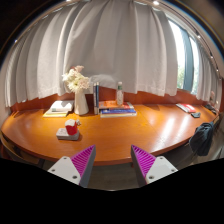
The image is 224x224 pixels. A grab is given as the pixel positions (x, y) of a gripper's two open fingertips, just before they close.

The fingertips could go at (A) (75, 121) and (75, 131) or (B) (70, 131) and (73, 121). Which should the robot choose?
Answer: B

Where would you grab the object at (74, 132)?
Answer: [[64, 126], [78, 126]]

